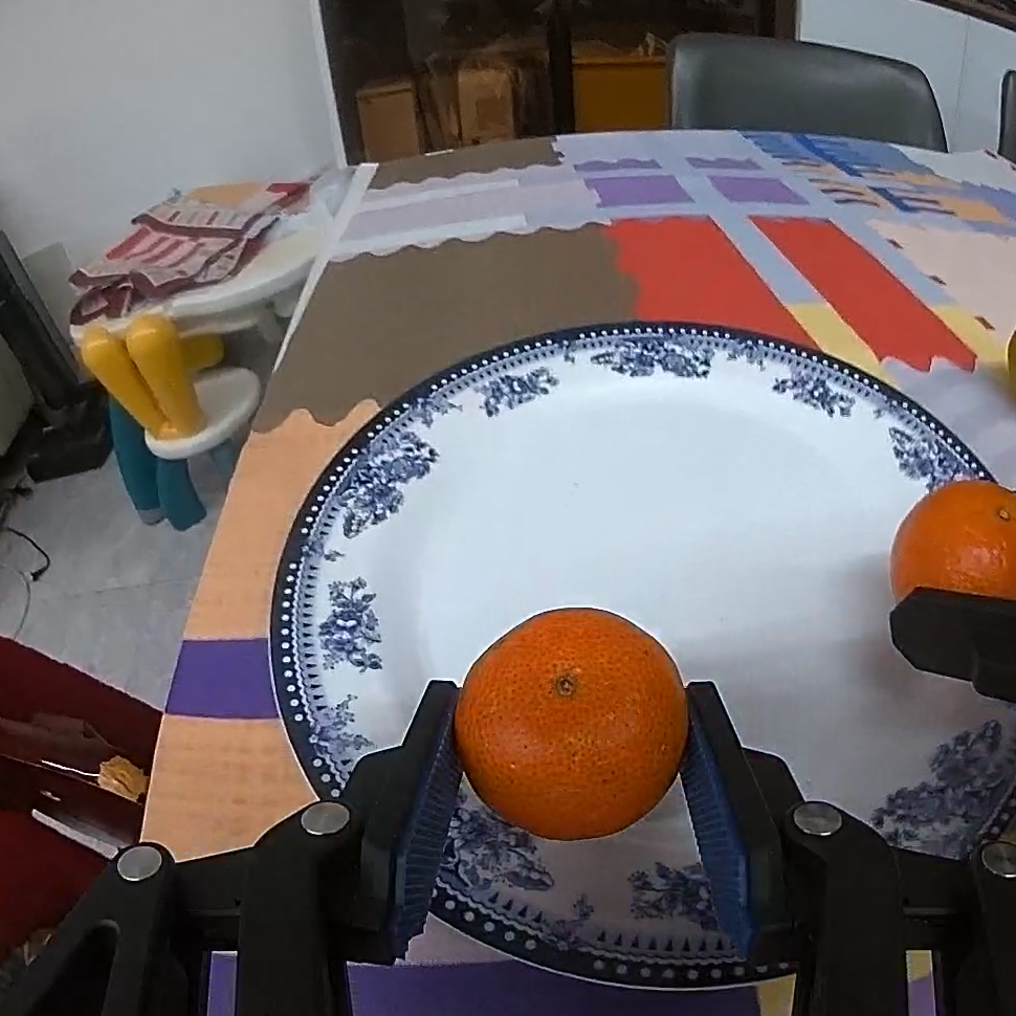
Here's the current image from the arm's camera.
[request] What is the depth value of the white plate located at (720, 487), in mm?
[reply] Roughly 192 millimeters
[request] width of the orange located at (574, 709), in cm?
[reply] Roughly 3.8 centimeters
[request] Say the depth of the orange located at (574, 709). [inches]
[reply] Roughly 3.7 inches
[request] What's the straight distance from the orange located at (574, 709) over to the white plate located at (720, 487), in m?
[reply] Roughly 0.116 meters
